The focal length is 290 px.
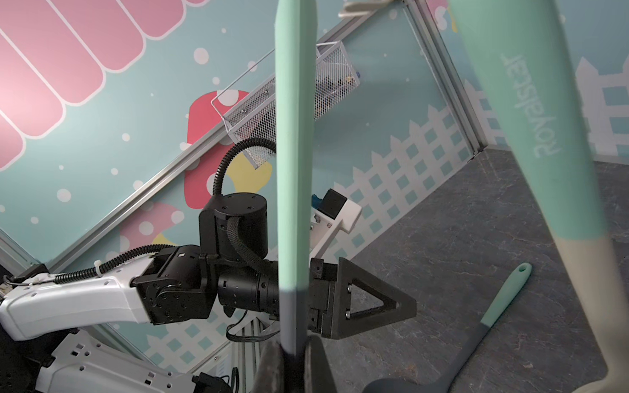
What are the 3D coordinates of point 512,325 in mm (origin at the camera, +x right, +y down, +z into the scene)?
(261, 160, 400)

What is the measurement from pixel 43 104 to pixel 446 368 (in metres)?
0.845

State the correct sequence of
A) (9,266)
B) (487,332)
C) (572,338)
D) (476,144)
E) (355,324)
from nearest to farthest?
1. (355,324)
2. (572,338)
3. (487,332)
4. (9,266)
5. (476,144)

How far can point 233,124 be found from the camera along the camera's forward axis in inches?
24.09

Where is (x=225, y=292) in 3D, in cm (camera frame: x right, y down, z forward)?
(-10.2, 10.1, 31.2)

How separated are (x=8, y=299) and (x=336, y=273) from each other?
0.385 metres

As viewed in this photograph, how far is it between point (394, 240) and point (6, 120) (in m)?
0.854

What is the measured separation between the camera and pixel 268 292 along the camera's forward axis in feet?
1.006

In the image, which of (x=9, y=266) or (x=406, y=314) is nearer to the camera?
(x=406, y=314)

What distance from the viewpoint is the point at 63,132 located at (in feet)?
1.841

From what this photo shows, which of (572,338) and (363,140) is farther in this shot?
(363,140)

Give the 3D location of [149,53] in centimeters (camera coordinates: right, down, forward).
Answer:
(-34.5, -27.7, 57.4)

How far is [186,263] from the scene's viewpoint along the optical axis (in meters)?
0.309

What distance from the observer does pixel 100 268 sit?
0.330 metres

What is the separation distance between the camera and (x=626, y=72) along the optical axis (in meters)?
0.451

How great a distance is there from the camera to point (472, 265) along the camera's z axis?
0.503 meters

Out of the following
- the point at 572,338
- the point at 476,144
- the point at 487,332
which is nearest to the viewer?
the point at 572,338

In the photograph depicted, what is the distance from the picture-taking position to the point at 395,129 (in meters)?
0.747

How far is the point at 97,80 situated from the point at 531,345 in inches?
32.96

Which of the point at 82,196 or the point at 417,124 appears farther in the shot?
the point at 417,124

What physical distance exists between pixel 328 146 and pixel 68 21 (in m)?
0.585

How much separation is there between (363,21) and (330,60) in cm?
20.0

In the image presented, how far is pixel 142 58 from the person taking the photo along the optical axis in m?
0.572
